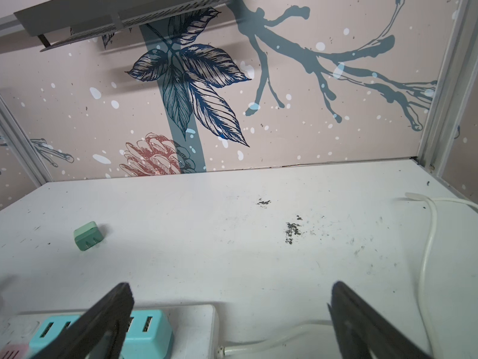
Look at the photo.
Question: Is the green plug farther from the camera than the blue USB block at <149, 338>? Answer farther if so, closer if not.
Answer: farther

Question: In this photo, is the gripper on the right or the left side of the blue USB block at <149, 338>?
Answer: right

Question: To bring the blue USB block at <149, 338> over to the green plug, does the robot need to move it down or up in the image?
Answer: up

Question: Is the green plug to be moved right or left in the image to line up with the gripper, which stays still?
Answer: right

